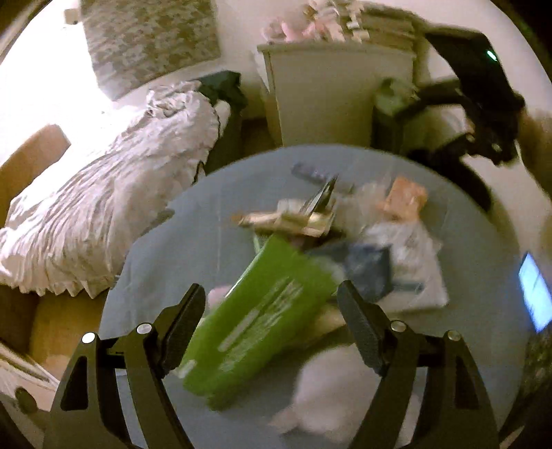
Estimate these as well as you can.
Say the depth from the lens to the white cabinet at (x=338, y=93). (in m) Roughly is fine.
0.60
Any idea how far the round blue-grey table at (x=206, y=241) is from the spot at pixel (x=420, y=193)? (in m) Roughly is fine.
0.29
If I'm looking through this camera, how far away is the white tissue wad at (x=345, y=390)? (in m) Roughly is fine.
0.14
